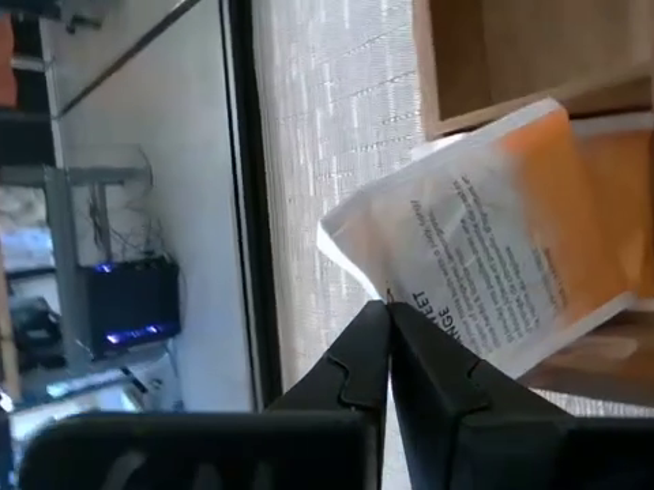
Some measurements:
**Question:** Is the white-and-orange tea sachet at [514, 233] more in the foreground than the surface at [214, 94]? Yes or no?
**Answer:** yes

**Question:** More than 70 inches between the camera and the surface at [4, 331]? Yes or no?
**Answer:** yes

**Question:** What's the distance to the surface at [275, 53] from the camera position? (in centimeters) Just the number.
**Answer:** 30.2

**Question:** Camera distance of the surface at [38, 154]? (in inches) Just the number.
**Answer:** 140.8

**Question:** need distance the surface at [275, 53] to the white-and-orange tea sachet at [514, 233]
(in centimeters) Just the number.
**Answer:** 24.6

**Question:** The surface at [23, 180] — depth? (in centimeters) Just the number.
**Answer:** 260.1

